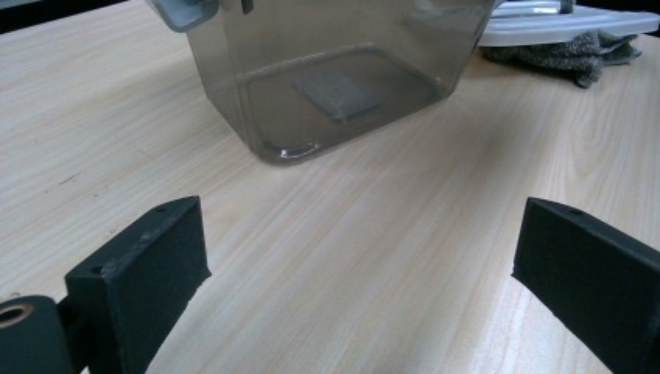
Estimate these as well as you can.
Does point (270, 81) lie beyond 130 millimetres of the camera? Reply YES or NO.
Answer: YES.
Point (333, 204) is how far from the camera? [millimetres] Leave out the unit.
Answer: 216
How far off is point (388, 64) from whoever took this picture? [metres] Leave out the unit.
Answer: 0.221
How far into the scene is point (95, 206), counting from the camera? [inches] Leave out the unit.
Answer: 8.0
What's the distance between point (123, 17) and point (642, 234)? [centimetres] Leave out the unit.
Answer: 52.7
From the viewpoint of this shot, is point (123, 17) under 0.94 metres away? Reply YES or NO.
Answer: YES.
